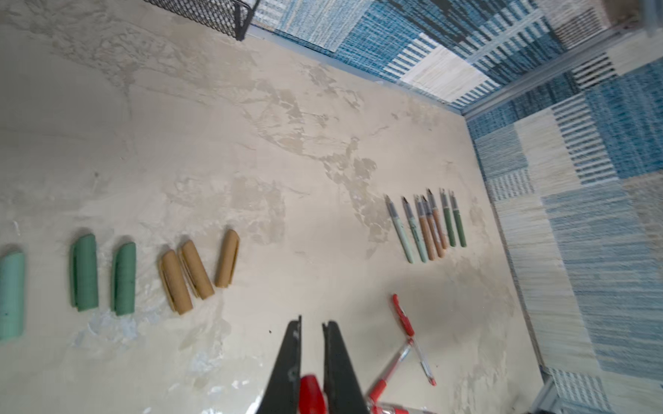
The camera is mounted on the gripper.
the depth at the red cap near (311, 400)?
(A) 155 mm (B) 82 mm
B

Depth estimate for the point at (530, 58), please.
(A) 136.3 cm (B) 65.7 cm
B

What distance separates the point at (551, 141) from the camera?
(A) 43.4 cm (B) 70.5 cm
B

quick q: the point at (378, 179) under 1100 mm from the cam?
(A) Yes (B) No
A

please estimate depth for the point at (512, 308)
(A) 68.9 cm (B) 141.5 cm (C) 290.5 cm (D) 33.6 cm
A

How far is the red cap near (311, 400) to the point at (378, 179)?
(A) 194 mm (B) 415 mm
B

